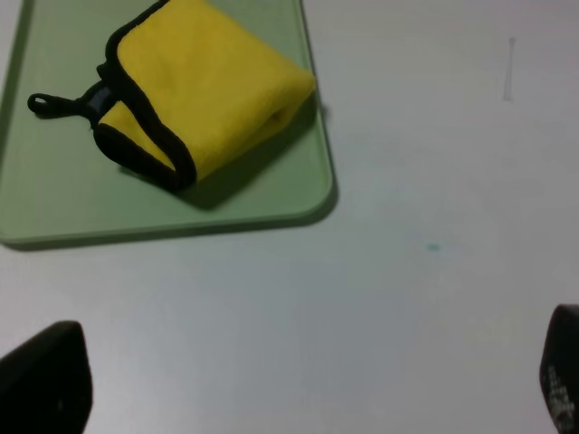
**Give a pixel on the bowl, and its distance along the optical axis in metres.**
The camera can't see the bowl from here.

**Find the tray. Give the pixel, then the depth in metres.**
(173, 217), 0.393 m

**What distance is point (191, 55) from the camera at? Answer in metres.**
0.412 m

